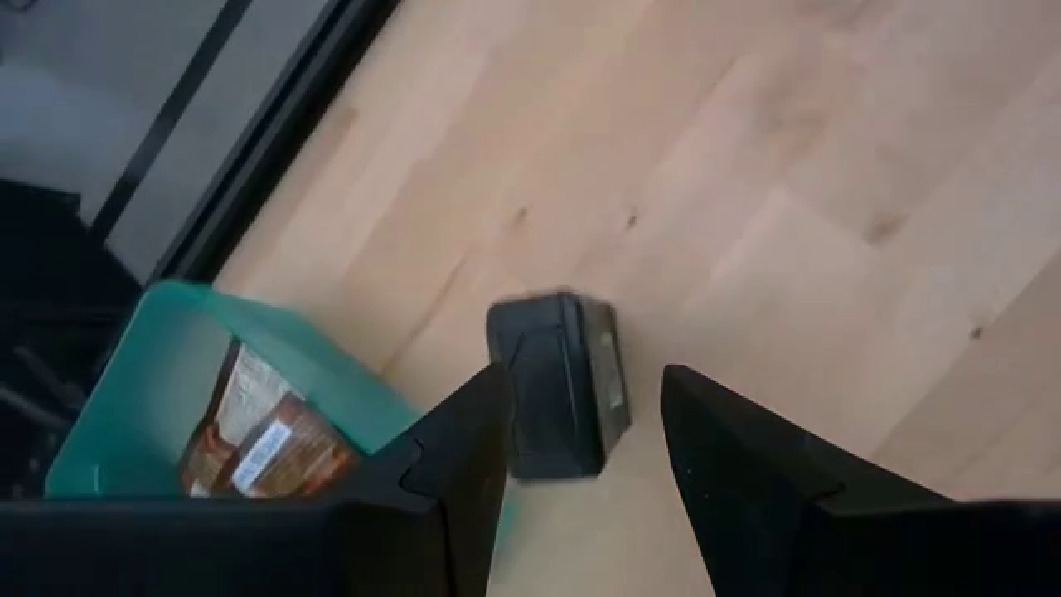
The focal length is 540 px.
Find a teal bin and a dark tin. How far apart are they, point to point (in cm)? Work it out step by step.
Teal bin: at (135, 382), depth ≈ 23.7 cm
Dark tin: at (561, 385), depth ≈ 15.8 cm
Difference across the image ≈ 18.6 cm
Depth difference = 23.7 − 15.8 = 7.9 cm
Total distance = √(difference across the image² + depth difference²) = √(18.6² + 7.9²) = 20.2 cm
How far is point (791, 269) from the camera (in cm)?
21.8
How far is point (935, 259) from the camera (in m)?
0.204
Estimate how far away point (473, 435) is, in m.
0.074
